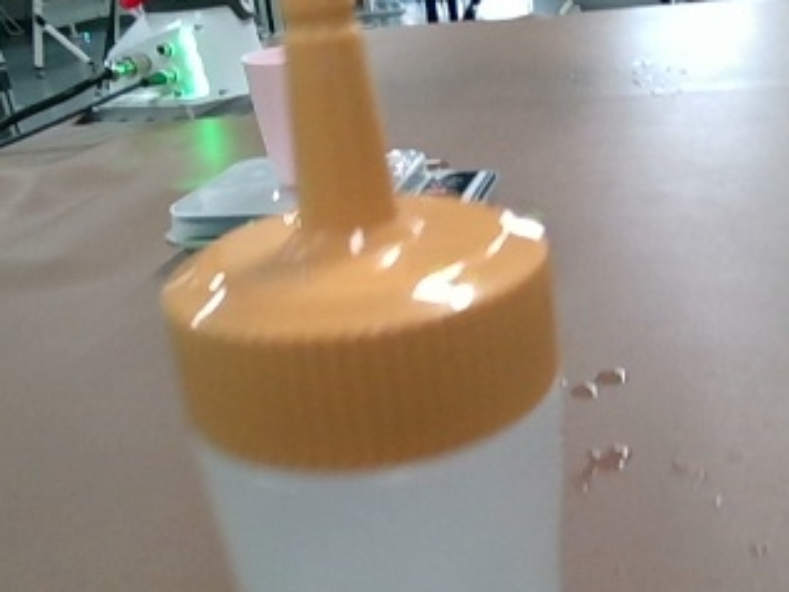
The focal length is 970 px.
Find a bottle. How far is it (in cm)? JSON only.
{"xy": [364, 334], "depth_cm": 10.8}
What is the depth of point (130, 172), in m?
0.88
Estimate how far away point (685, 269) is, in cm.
54.8
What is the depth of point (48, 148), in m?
1.01
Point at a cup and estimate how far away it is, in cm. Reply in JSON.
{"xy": [265, 103], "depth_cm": 60.2}
